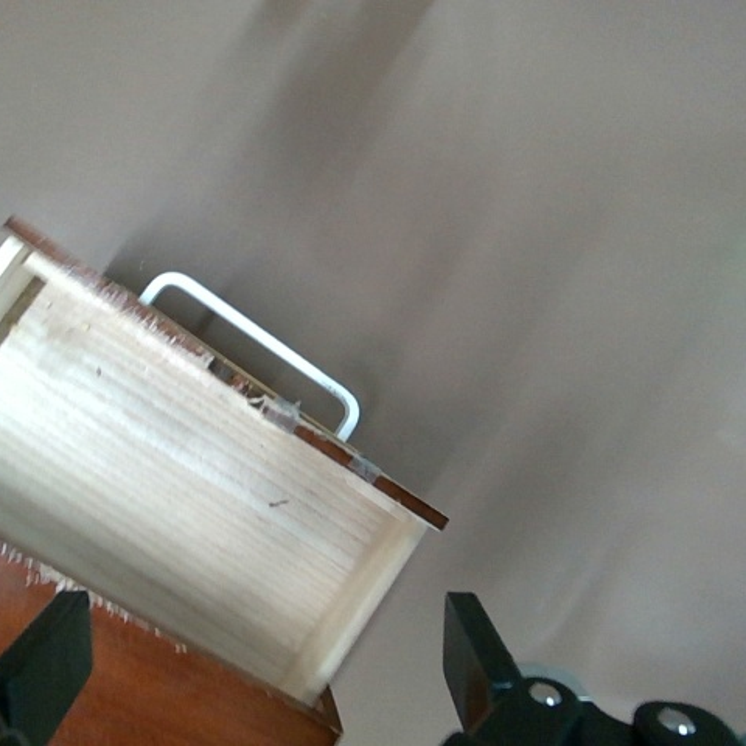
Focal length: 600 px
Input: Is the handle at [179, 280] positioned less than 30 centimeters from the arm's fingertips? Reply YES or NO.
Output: NO.
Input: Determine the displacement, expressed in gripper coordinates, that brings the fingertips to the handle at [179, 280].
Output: 10.3 centimeters to the left, 11.7 centimeters up, 38.3 centimeters forward.
